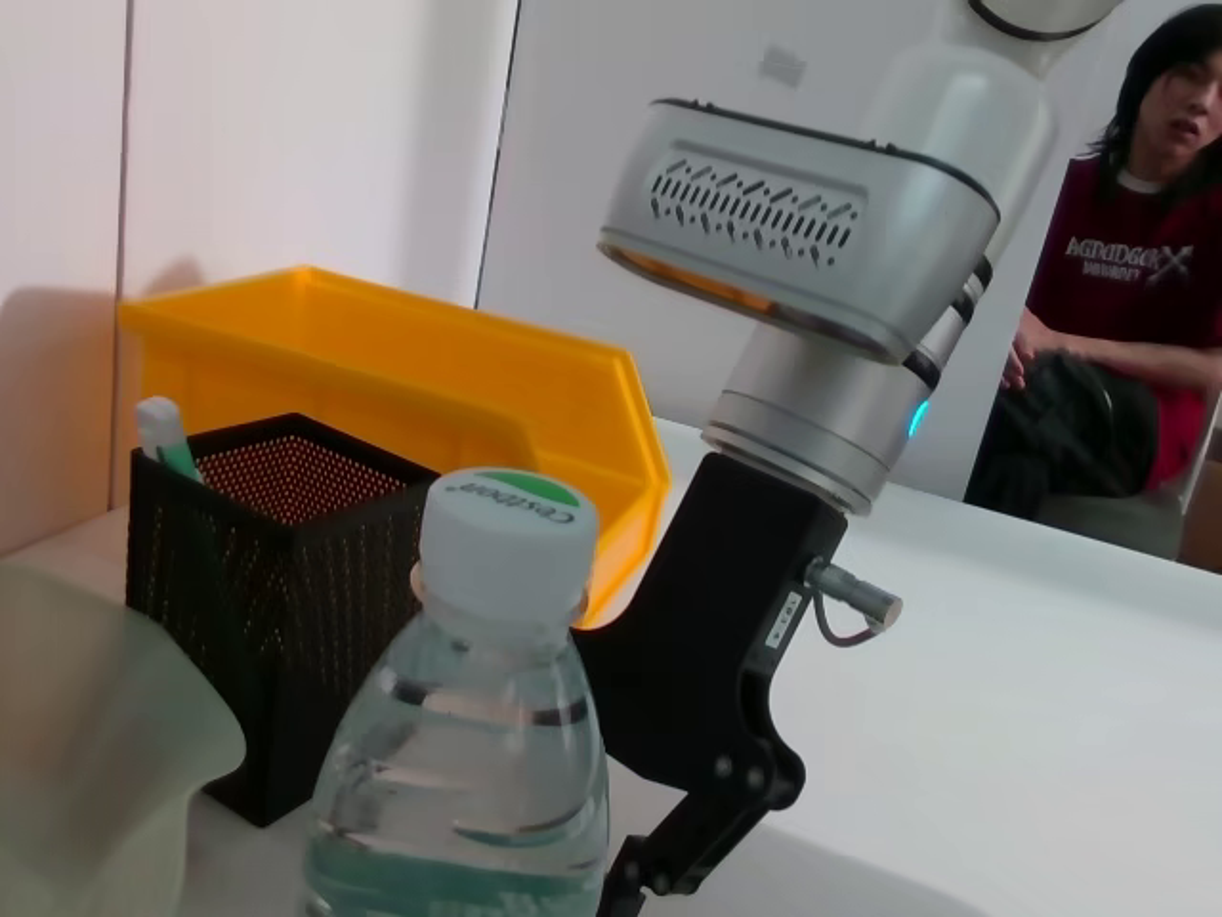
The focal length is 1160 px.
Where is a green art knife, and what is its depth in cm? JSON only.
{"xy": [165, 436], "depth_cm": 35.8}
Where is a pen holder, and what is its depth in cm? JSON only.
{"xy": [270, 575], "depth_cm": 34.8}
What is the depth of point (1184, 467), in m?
2.085
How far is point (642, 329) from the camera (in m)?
0.907
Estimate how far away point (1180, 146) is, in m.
2.006
